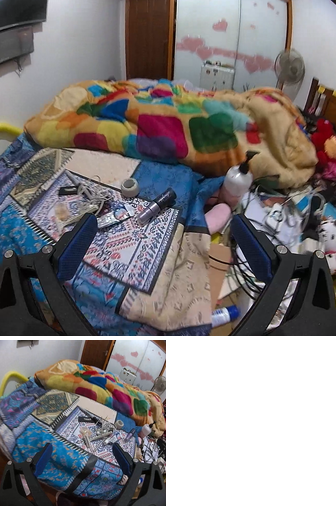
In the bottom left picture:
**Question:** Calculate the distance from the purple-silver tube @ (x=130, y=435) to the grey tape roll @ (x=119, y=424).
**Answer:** 7.2 centimetres

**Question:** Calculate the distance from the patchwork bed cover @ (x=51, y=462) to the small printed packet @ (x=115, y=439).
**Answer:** 25.3 centimetres

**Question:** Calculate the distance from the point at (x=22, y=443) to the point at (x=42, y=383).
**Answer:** 49.1 centimetres

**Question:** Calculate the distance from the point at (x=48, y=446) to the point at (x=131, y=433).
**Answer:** 34.0 centimetres

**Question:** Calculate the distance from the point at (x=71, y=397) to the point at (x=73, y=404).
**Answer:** 6.7 centimetres

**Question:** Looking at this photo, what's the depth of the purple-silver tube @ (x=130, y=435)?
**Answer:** 30.2 centimetres

